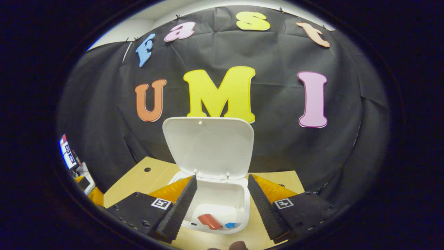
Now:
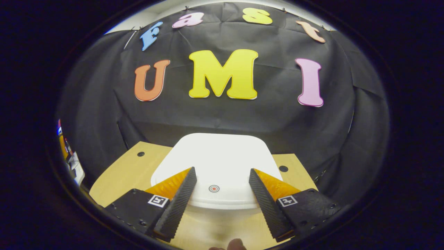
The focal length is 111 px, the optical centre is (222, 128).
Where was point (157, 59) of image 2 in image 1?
[154, 78]
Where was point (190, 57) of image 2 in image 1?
[184, 77]
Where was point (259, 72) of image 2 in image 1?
[257, 92]
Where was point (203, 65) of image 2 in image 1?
[198, 88]
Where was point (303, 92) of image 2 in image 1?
[305, 112]
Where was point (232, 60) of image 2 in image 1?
[227, 81]
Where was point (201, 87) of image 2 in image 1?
[198, 111]
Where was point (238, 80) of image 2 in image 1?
[235, 103]
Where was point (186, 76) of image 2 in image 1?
[183, 98]
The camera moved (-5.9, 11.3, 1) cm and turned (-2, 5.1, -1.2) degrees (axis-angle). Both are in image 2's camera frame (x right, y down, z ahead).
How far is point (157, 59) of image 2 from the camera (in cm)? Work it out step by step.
In image 1: (154, 78)
Lens distortion: too large to triangulate
Depth ≈ 48.2 cm
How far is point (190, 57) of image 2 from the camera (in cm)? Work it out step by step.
In image 1: (184, 77)
Lens distortion: too large to triangulate
Depth ≈ 46.0 cm
